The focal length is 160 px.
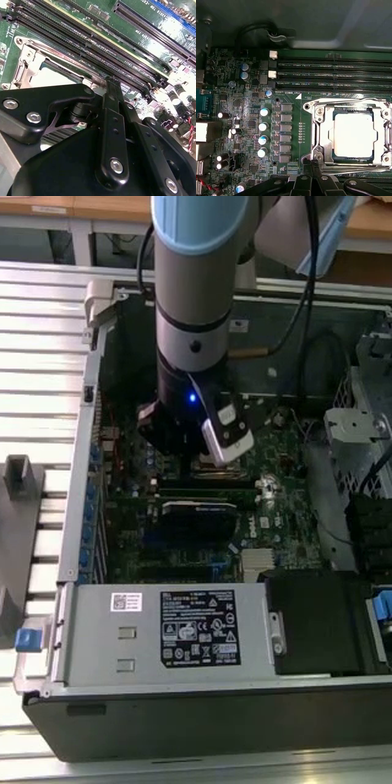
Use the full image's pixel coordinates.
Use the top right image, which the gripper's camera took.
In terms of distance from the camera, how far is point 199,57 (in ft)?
0.561

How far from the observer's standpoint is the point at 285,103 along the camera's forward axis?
0.173m

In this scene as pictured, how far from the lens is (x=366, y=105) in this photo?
6.60 inches

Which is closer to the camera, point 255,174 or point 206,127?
point 206,127

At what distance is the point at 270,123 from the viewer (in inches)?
6.75

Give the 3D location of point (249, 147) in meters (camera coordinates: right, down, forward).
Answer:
(-0.047, 0.052, 0.169)

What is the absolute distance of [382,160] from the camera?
15.9 cm

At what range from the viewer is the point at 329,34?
0.153m

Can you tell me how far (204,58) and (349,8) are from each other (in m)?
0.154

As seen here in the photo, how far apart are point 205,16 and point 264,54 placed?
0.067 m

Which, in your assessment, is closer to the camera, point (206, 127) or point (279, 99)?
point (206, 127)

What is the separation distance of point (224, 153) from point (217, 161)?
0.033 ft

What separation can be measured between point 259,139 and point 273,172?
0.038 m

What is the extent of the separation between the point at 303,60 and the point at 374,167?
0.135 metres

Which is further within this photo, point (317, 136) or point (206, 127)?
point (317, 136)

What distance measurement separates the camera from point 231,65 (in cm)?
17.9

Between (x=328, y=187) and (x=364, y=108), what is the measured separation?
0.338ft

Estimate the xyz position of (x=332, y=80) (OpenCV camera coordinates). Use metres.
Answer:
(0.041, -0.019, 0.174)

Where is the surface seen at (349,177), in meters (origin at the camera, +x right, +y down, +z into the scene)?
(0.057, 0.082, 0.163)

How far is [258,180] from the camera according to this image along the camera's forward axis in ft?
0.540

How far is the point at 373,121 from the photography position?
0.535 ft
